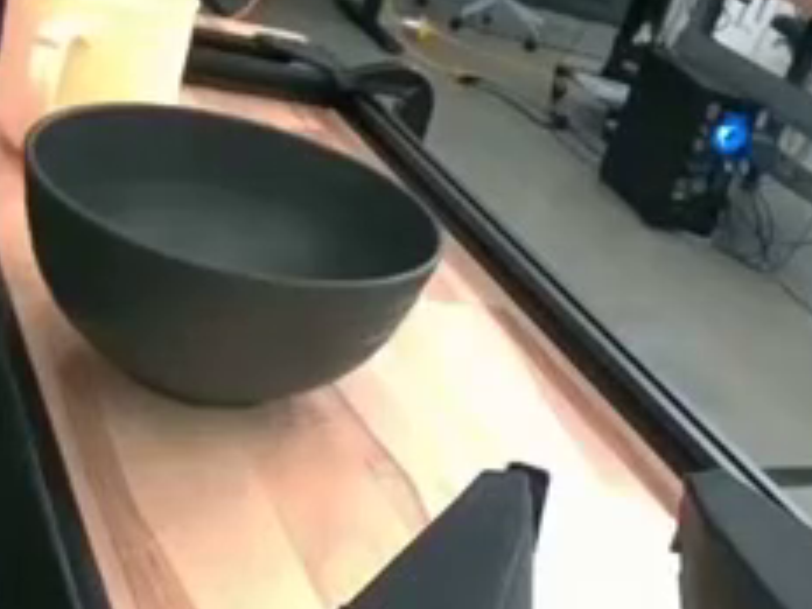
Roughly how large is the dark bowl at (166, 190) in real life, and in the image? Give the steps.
Real size ≈ 12.5 cm
Edges: (28, 201), (402, 318)
Size in pixels = √((402 - 28)² + (318 - 201)²) = 392 px
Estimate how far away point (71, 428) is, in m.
0.360
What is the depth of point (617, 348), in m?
0.524
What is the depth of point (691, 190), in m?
3.447
